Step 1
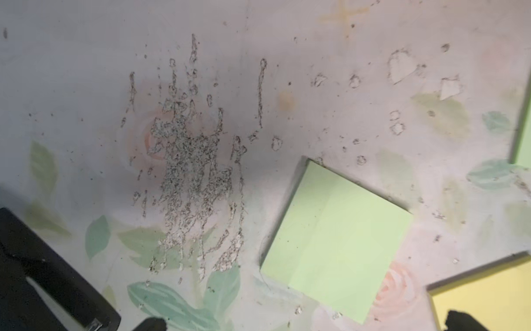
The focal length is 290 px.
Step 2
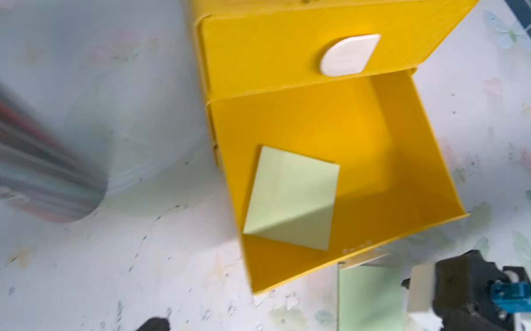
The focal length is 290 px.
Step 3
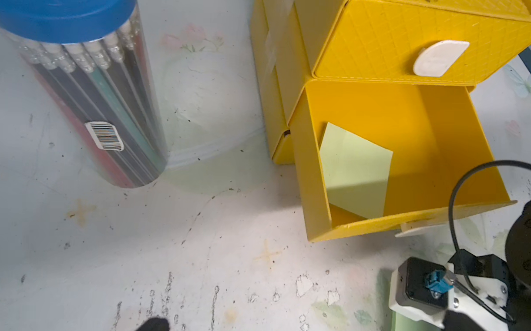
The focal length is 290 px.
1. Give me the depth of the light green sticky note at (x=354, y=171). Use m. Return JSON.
{"estimate_m": 0.284}
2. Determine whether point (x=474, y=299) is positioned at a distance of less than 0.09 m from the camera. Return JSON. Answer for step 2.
{"estimate": false}
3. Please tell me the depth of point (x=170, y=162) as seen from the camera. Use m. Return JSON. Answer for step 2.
{"estimate_m": 0.356}
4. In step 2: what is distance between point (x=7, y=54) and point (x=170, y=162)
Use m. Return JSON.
{"estimate_m": 0.223}
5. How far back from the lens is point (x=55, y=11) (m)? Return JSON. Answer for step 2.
{"estimate_m": 0.404}
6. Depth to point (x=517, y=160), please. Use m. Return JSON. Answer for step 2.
{"estimate_m": 0.406}
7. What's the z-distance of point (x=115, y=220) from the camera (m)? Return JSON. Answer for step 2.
{"estimate_m": 0.332}
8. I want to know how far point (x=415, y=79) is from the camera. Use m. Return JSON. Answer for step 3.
{"estimate_m": 0.238}
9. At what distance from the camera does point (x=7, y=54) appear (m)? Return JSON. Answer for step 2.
{"estimate_m": 0.380}
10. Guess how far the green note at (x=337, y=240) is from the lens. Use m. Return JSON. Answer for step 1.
{"estimate_m": 0.192}
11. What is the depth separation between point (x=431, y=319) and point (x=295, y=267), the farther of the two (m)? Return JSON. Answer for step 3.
{"estimate_m": 0.106}
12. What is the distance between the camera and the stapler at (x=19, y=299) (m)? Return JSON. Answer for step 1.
{"estimate_m": 0.190}
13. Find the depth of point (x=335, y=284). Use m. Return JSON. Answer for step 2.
{"estimate_m": 0.328}
